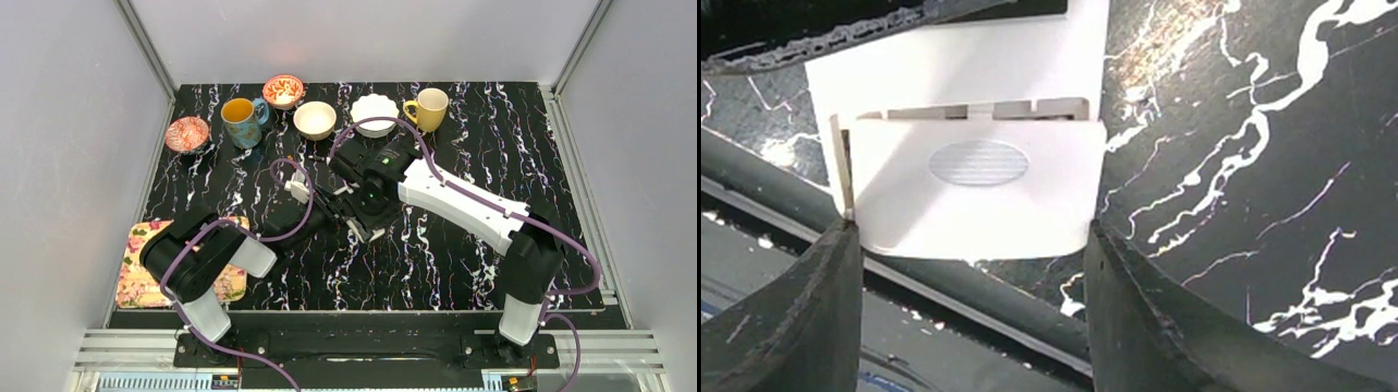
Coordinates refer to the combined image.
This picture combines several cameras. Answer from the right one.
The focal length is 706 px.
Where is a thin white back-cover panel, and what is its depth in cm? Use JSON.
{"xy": [978, 180], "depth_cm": 14.1}
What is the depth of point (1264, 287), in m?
0.353
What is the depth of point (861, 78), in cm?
13.0
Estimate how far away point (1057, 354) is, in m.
0.392
